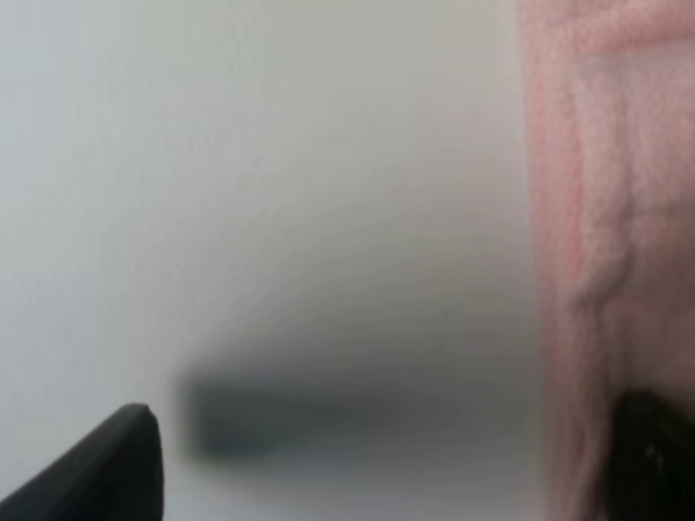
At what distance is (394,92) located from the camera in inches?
3.93

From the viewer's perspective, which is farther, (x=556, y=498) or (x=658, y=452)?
(x=556, y=498)

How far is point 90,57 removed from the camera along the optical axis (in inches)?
4.12

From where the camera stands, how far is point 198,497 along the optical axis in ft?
0.42

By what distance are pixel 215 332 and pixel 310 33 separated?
0.05 metres

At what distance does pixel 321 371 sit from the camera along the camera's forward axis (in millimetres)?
117

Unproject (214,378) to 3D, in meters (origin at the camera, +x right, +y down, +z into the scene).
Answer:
(-0.022, 0.020, 0.120)

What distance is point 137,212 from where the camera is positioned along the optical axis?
110 mm

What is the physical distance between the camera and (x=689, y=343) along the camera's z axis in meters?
0.11

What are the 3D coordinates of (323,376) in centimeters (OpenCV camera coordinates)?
(-0.4, 1.9, 11.7)

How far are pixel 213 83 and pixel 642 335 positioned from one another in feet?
0.24

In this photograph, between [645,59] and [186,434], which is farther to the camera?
[186,434]

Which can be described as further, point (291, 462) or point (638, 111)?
point (291, 462)

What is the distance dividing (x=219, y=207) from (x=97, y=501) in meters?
0.04

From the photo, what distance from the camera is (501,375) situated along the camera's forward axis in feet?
0.38

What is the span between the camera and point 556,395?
115 mm

